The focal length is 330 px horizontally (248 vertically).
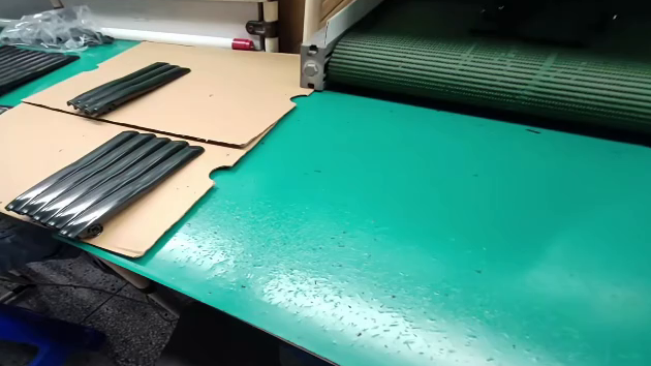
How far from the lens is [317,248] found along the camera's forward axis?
34.3cm

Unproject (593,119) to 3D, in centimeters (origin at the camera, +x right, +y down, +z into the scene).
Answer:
(31.1, -8.7, 52.8)

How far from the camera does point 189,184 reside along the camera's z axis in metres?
0.401

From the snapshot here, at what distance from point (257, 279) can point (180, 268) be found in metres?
0.084

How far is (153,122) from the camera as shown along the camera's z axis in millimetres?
519

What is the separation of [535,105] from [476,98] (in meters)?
0.069

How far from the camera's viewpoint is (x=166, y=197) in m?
0.381

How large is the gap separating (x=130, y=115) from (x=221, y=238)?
0.364 meters

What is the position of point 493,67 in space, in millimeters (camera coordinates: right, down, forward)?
(196, -177, 536)

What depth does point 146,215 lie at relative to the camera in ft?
1.152

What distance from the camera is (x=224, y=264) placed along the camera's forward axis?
31.0 centimetres

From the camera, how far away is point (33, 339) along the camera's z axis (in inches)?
27.41

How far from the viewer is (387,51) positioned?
56.8 cm

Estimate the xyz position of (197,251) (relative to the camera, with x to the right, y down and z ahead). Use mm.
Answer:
(-133, 92, 321)

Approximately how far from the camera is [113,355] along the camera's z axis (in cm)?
87.6

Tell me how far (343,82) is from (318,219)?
34.3 cm

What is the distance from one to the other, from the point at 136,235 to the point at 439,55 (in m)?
0.499

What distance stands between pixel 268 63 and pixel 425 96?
0.315 metres
